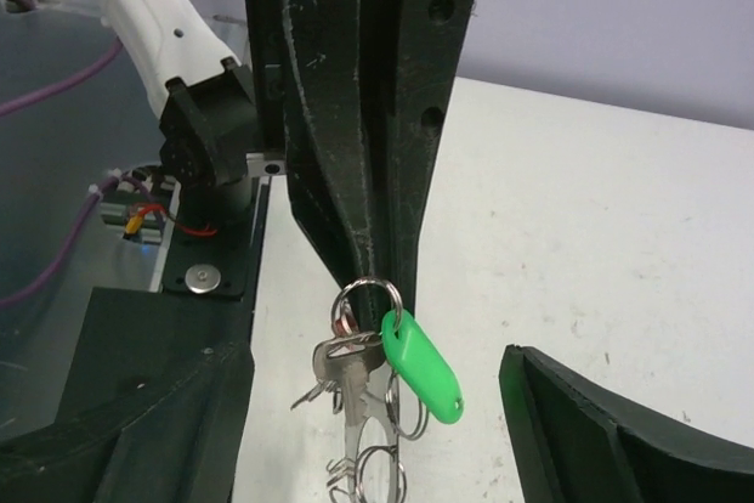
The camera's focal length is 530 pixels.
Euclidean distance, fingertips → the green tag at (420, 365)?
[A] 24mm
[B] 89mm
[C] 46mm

[A] 24mm

